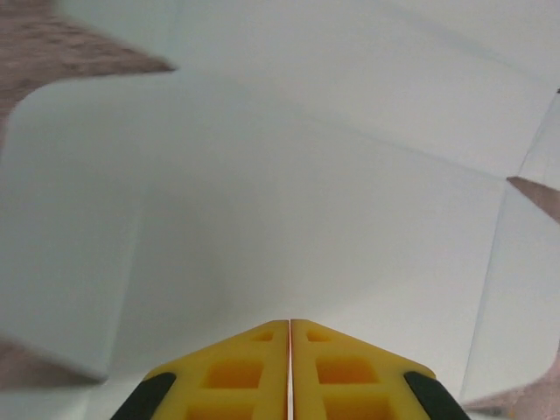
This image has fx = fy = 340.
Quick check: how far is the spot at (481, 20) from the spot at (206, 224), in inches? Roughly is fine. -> 6
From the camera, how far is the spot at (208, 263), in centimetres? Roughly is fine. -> 12
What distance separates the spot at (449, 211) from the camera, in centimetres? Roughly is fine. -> 14
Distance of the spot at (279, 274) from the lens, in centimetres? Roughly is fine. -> 13
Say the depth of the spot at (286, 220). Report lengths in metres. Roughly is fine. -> 0.13
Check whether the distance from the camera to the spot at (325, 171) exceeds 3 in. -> Yes.
